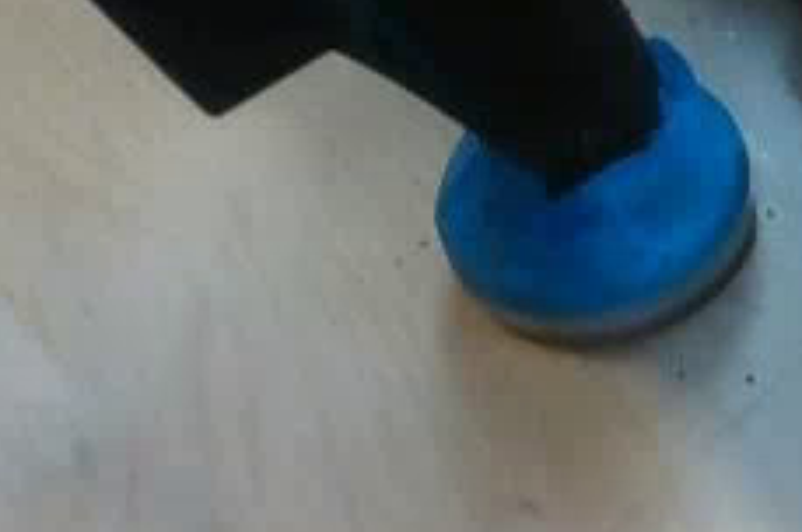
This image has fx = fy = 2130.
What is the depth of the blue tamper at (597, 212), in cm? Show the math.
Real span ≈ 5.0 cm
Opposite edges: (463, 284), (744, 135)
Span in the image = √((744 - 463)² + (284 - 135)²) = 318 px
Depth = focal length · real span / span in the image = 2130 · 5.0 / 318 = 33.5 cm
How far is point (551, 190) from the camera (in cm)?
32.0
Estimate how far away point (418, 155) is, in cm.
36.8
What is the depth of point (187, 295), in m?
0.359
